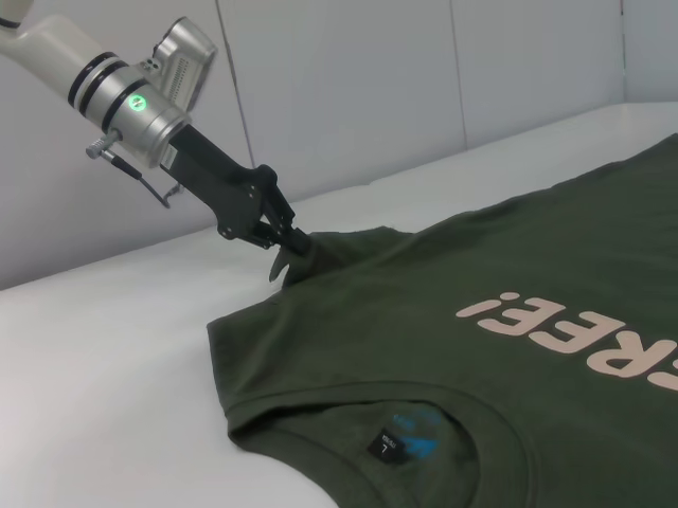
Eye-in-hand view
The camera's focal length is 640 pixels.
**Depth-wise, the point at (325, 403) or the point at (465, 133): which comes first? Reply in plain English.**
When the point at (325, 403) and the point at (465, 133) are compared by distance to the camera, the closer is the point at (325, 403).

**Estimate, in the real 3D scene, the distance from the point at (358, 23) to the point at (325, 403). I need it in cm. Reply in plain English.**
Going straight from the point at (358, 23) to the point at (325, 403) covers 73.4 centimetres.

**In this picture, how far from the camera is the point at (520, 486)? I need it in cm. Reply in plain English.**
Seen from the camera, the point at (520, 486) lies at a depth of 26.7 centimetres.

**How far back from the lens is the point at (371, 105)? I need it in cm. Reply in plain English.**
Looking through the camera, the point at (371, 105) is about 99.2 centimetres away.

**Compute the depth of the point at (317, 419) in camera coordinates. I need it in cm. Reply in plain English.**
Seen from the camera, the point at (317, 419) lies at a depth of 34.6 centimetres.

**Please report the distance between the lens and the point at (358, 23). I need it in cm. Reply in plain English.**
The depth of the point at (358, 23) is 95.5 centimetres.

